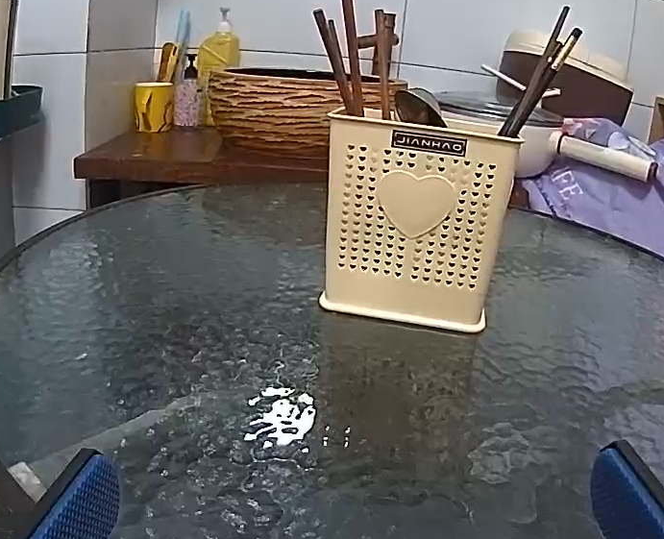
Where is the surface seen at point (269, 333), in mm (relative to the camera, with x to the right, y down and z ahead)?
(-46, 48, 435)

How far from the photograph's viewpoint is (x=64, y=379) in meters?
0.35

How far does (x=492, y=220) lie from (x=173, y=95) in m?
0.99

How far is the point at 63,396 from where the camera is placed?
332 mm

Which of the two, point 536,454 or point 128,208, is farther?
point 128,208

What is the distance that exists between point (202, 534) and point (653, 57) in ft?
5.10

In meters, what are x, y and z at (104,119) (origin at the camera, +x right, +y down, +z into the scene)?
(-0.452, -0.297, 1.082)

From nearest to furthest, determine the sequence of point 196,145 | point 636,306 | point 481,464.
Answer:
point 481,464
point 636,306
point 196,145

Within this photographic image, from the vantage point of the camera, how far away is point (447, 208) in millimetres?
423

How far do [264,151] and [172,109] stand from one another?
348 mm

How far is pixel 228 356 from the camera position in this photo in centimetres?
39.8

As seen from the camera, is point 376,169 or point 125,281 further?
point 125,281

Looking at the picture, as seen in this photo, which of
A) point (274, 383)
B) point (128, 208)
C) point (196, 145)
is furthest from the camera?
point (196, 145)

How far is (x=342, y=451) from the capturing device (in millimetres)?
316

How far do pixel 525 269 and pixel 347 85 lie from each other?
1.020 ft

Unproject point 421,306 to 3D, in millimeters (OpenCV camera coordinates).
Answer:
(70, 29, 458)

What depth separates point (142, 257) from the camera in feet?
1.81

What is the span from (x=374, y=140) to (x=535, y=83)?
0.14 metres

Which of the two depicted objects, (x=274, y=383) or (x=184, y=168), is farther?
(x=184, y=168)

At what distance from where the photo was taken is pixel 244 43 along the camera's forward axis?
4.350 feet

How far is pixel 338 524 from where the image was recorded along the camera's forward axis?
261 millimetres

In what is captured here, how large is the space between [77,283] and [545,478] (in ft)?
1.32

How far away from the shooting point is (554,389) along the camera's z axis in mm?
389
